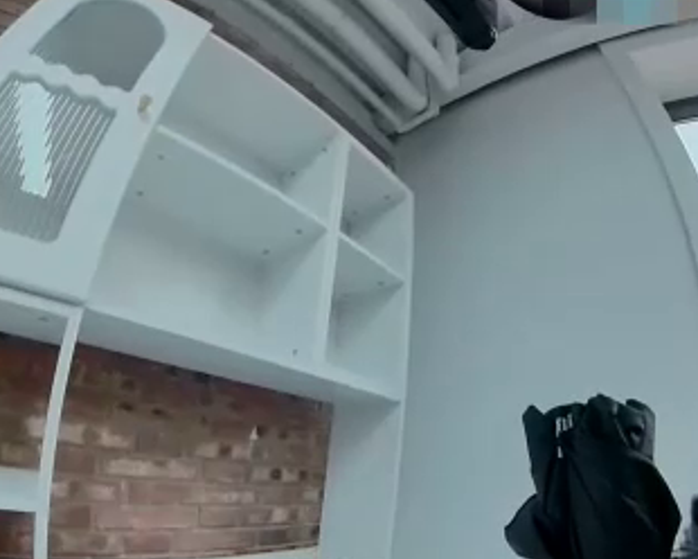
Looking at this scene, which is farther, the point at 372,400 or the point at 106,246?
the point at 372,400

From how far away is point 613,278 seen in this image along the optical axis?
2.831ft

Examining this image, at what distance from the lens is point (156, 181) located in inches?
24.10

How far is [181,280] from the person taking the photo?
2.290ft

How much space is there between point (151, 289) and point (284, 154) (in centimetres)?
52.4

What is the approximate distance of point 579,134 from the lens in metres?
1.129

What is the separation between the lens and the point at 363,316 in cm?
96.9

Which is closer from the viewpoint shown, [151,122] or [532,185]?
[151,122]

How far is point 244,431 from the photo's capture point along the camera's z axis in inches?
30.34

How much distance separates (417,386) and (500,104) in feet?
4.075

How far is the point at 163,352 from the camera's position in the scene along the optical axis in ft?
1.753

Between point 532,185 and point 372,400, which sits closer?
point 372,400

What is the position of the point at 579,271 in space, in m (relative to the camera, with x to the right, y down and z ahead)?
(0.672, -0.057, 0.936)

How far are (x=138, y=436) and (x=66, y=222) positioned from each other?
0.474 meters

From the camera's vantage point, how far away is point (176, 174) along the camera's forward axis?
0.597m

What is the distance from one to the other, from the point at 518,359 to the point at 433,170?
0.929 meters

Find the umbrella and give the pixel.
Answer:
(600, 497)

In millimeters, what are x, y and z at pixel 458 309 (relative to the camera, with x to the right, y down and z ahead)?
(371, 93, 1150)
